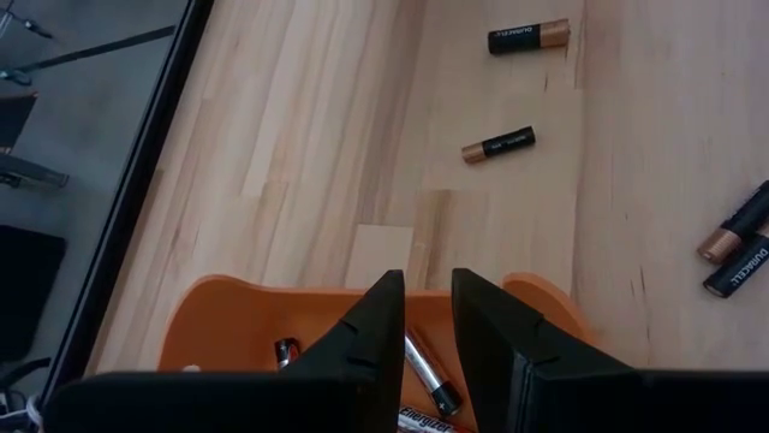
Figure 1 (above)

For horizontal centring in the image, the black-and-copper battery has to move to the left.
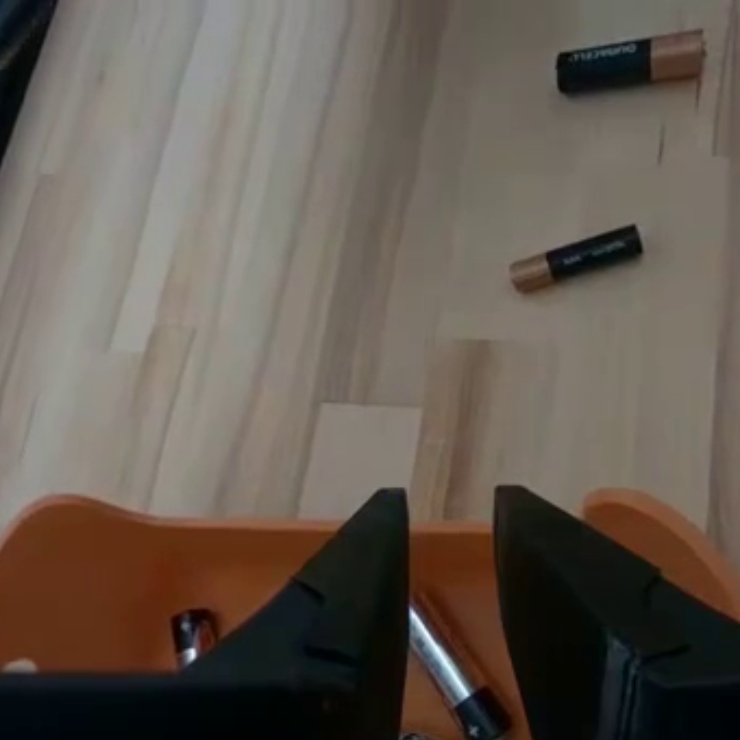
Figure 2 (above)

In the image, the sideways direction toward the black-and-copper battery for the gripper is right.
